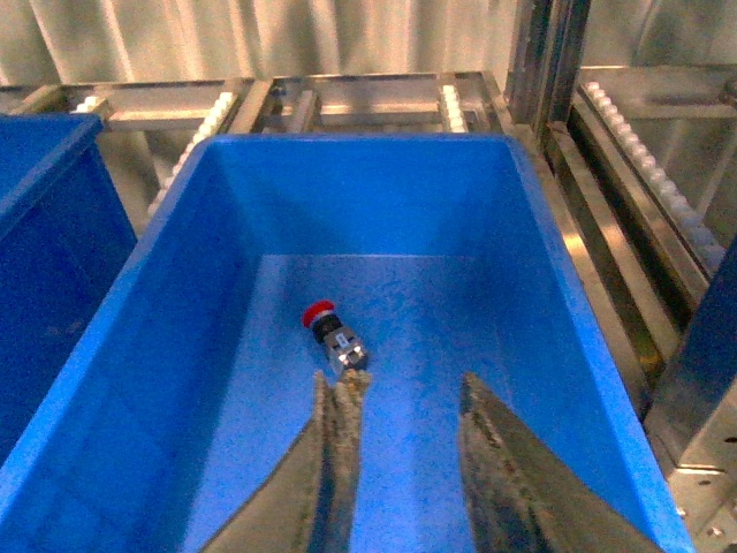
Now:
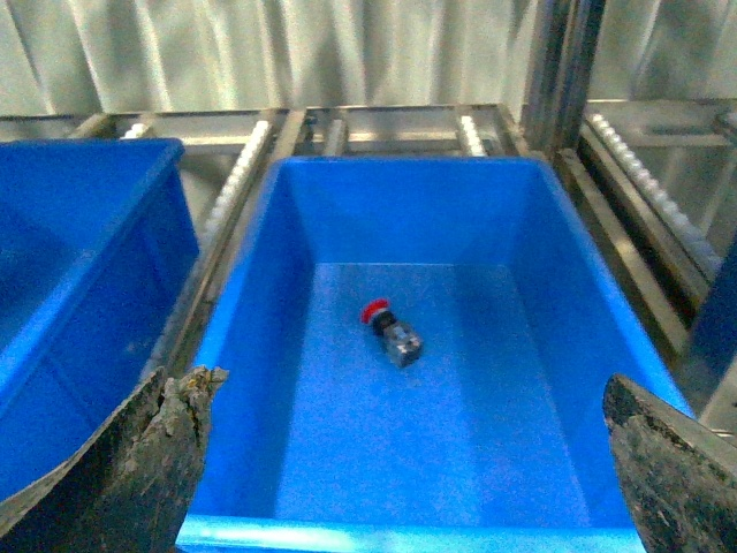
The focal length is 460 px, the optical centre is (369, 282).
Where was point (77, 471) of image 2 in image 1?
on the gripper
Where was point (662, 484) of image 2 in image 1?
on the gripper
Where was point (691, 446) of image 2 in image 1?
on the gripper
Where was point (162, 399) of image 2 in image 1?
on the gripper
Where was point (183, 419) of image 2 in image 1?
on the gripper
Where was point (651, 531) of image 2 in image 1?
on the gripper
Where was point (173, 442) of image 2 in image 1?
on the gripper
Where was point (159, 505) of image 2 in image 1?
on the gripper
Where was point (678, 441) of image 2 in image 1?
on the gripper
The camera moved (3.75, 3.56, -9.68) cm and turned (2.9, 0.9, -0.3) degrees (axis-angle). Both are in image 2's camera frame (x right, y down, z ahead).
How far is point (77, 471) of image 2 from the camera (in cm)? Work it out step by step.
Match in image 1: it moves with the camera, so can't triangulate
Estimated depth ≈ 6.8 cm
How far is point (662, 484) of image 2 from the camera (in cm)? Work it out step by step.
Match in image 1: it moves with the camera, so can't triangulate
Estimated depth ≈ 8.1 cm
